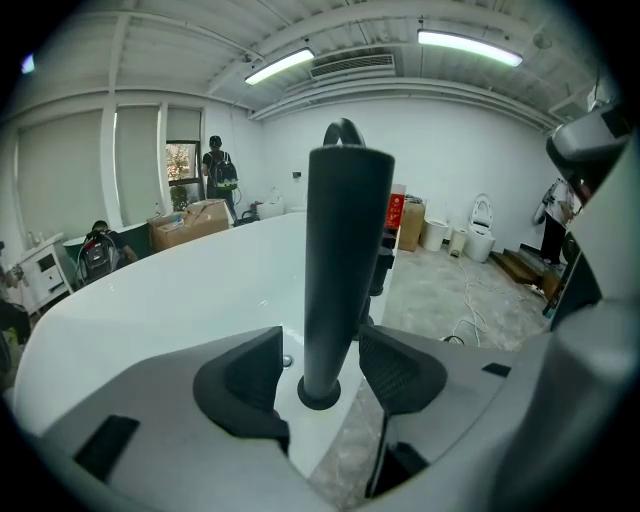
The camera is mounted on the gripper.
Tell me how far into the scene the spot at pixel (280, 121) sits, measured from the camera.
about 138.6 inches
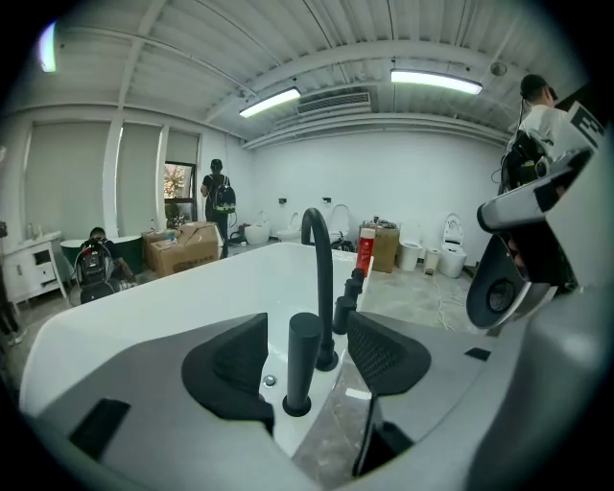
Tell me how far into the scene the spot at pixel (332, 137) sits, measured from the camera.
about 132.1 inches
